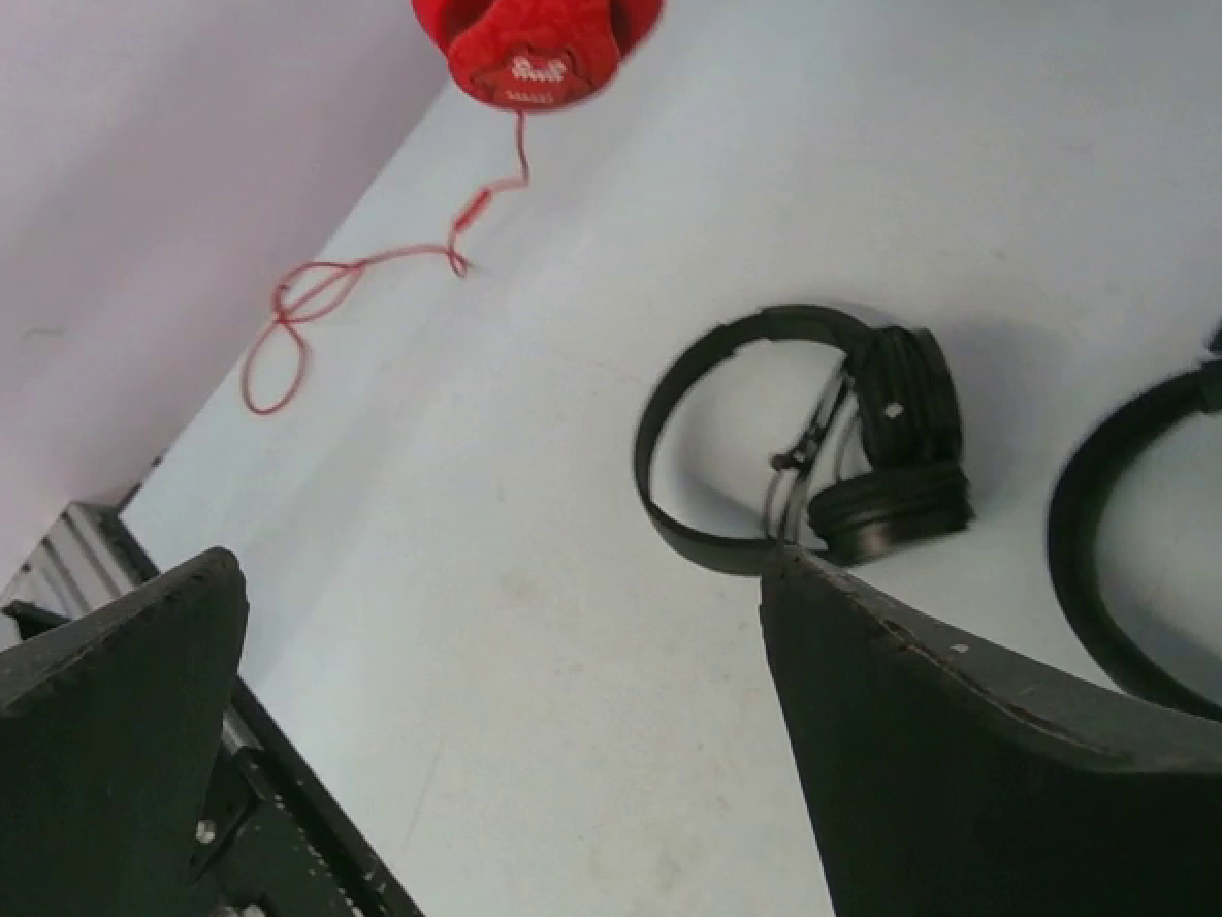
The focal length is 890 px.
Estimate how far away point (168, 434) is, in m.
0.861
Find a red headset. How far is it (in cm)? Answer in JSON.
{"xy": [535, 23], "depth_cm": 28.7}
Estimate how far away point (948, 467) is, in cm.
37.2
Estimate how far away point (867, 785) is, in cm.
10.4
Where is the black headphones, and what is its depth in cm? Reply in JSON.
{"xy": [892, 507], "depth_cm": 37.2}
